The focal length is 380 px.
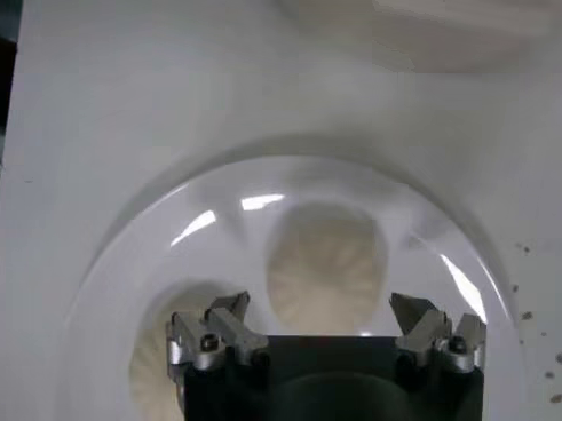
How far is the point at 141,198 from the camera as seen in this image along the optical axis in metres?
0.289

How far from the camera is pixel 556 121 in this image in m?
0.281

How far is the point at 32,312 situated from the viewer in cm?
28.7

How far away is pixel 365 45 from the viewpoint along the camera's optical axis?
0.290 metres

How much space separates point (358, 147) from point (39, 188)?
24.5 centimetres

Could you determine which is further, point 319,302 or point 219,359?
point 319,302

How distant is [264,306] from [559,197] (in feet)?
0.794

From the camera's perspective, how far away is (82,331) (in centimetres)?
26.5

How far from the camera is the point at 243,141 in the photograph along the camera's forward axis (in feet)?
0.948

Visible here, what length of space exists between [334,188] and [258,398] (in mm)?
163

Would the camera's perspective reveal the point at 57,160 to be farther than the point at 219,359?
Yes

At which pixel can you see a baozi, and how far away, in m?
(322,263), 0.271 m

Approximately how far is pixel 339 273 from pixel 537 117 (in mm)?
200

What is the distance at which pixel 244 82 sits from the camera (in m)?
0.292

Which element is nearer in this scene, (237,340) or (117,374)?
(237,340)

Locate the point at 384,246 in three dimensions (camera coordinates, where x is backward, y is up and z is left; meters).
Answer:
(-0.267, -0.026, -0.075)

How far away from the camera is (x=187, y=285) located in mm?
276

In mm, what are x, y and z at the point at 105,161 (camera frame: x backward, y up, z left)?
(-292, 37, 133)
